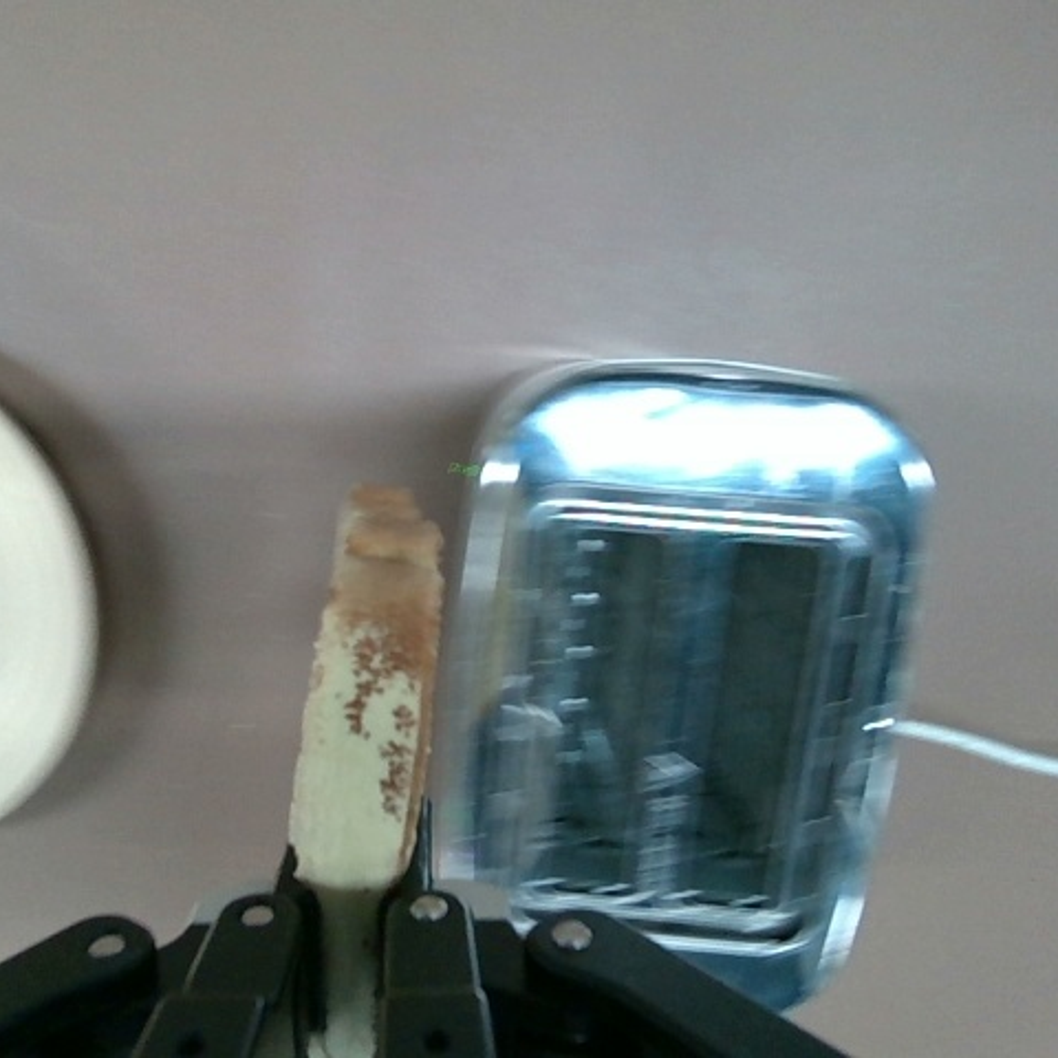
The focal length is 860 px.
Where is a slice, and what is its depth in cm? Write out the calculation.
Pixel: (358, 787)
Endpoints: (299, 763), (421, 781)
Size in pixels = √((421 - 299)² + (781 - 763)²) = 123 px
Physical size ≈ 1.8 cm
Distance from the camera = focal length × physical size / size in pixels = 860 × 1.8 / 123 = 12.6 cm
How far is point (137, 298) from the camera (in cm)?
46.1
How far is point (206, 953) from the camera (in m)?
0.109
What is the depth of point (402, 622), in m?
0.131
